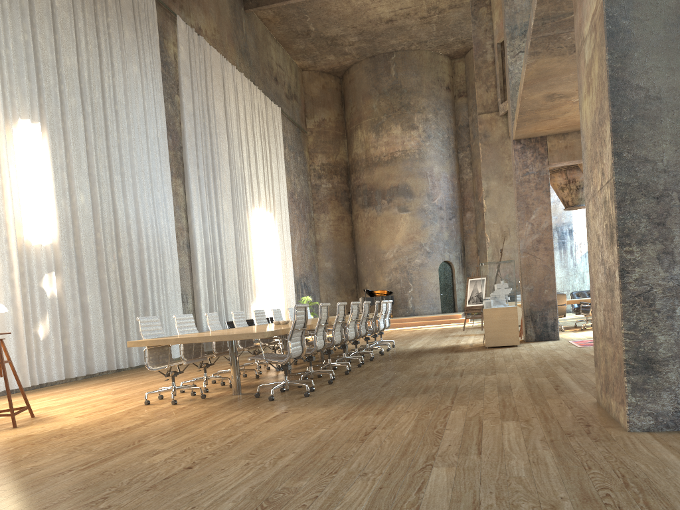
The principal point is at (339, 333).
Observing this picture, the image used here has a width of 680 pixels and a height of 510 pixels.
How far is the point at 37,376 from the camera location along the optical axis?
9.43 metres

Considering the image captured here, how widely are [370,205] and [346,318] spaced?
16.9 meters

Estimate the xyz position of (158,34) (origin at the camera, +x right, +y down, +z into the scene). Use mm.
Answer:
(-4321, -7115, 13884)

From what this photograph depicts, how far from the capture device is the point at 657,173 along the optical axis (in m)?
3.63

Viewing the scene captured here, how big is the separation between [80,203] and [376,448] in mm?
9108

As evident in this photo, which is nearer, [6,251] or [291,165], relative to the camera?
[6,251]

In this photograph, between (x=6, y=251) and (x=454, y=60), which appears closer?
(x=6, y=251)

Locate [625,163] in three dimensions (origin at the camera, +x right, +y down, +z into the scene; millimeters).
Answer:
(1797, -1070, 3669)

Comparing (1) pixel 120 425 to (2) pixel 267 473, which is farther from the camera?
(1) pixel 120 425

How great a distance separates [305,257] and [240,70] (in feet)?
26.0

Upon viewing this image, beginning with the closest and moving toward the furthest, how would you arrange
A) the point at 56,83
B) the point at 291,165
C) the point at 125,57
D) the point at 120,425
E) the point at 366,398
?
1. the point at 120,425
2. the point at 366,398
3. the point at 56,83
4. the point at 125,57
5. the point at 291,165

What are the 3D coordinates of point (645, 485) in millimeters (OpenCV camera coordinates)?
(1439, 712, 2747)

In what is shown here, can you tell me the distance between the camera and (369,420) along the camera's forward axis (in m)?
4.83

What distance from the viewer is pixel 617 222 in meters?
3.70

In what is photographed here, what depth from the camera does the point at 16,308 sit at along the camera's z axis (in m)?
9.17

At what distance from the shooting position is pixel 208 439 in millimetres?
4575

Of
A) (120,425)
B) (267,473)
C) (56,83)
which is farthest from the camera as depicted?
(56,83)

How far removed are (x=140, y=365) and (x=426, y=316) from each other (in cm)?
1320

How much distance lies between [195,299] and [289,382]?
30.0 feet

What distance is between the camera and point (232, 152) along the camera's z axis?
57.5 ft

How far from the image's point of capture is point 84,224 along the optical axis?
10.9m

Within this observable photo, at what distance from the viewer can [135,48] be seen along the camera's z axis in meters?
12.9

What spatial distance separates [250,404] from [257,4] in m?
17.9
